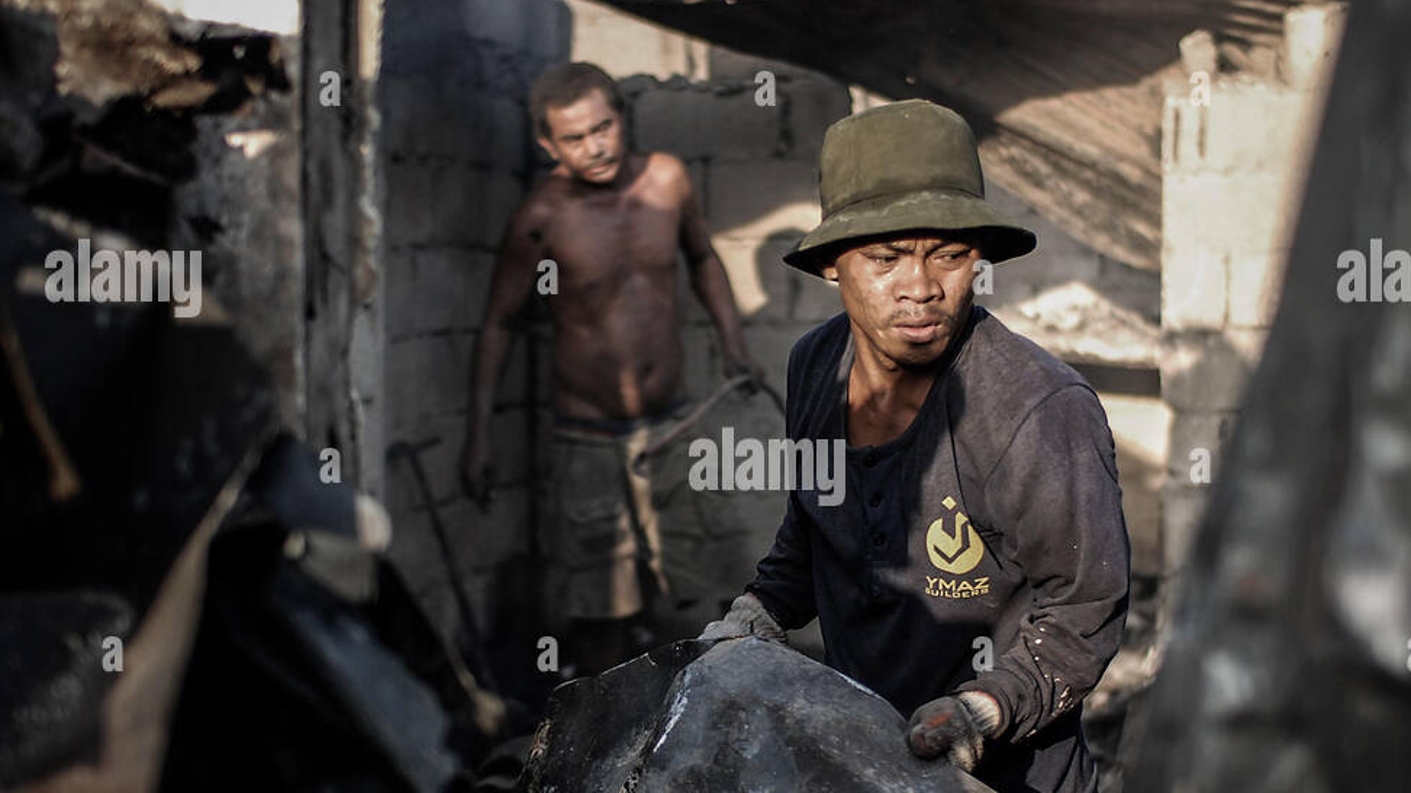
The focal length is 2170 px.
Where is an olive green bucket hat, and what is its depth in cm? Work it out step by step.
Position in the image: (904, 184)
Edges: (821, 186), (1033, 232)
Size in the image = sqrt((1033 - 821)^2 + (232 - 186)^2) = 217 px
Real size: about 26.7 cm
Distance = focal length * real size / size in the image = 2170 * 26.7 / 217 = 267.0 cm
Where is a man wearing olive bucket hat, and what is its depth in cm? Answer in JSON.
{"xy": [944, 476], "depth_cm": 266.5}
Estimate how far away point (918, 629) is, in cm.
271.9
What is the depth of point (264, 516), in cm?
225.7
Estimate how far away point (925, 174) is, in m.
2.646
